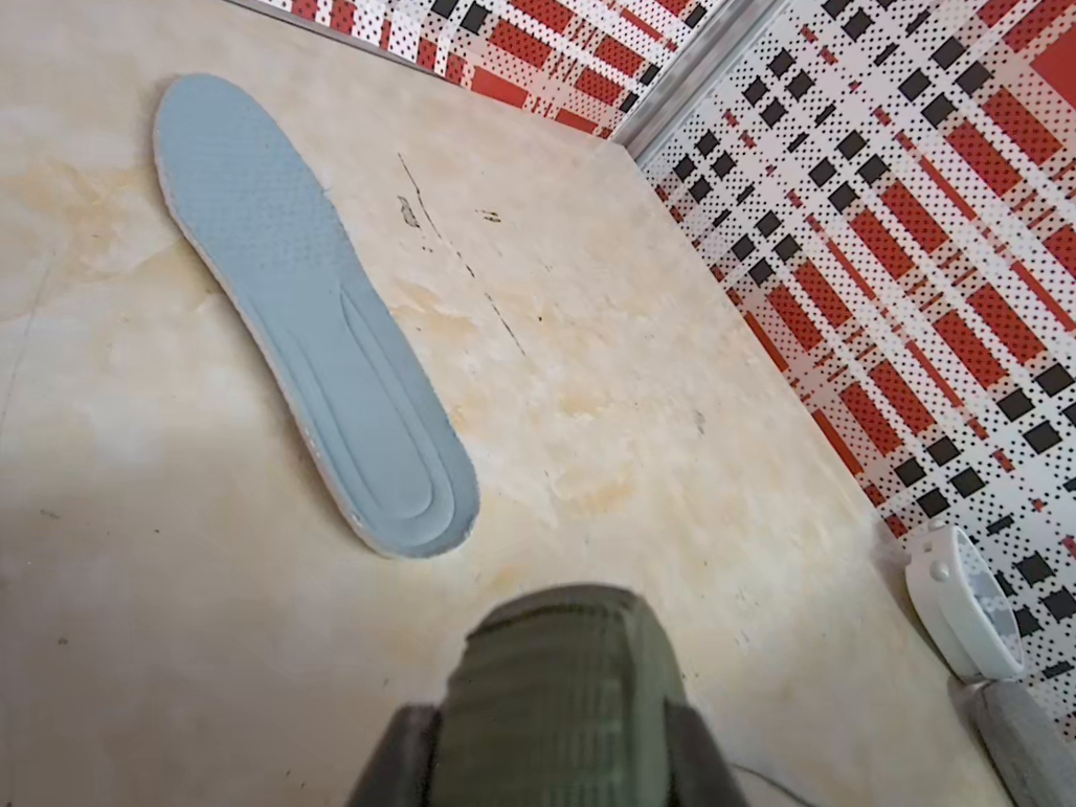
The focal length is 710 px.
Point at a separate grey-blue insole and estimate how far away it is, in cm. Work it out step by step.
Location: (310, 313)
Edges: (176, 79), (447, 551)
Size in the image = √((447 − 176)² + (551 − 79)²) = 544 px
Actual size ≈ 23.3 cm
Distance = focal length × actual size / size in the image = 710 × 23.3 / 544 = 30.4 cm
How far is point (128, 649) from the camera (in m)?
0.19
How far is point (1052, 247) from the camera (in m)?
0.57
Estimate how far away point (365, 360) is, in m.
0.29
